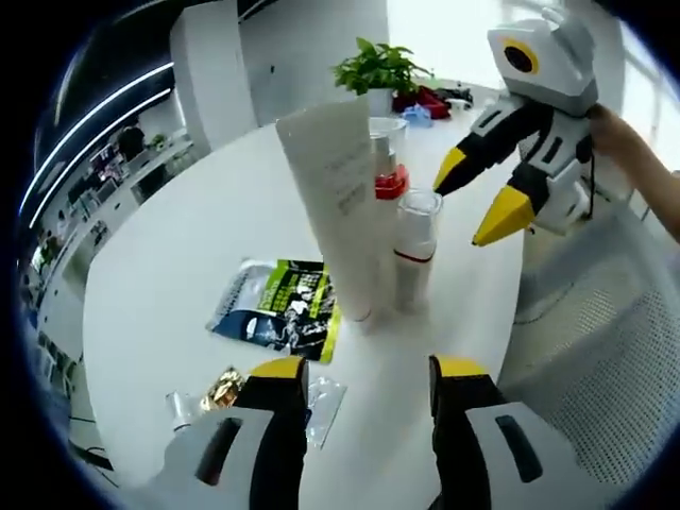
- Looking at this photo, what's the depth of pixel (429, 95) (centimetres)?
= 73.9
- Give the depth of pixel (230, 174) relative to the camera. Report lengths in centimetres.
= 51.9
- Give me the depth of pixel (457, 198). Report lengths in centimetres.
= 34.8
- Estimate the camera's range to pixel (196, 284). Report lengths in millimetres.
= 265
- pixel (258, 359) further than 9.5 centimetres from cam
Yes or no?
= yes
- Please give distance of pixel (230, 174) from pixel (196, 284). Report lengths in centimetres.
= 39.6
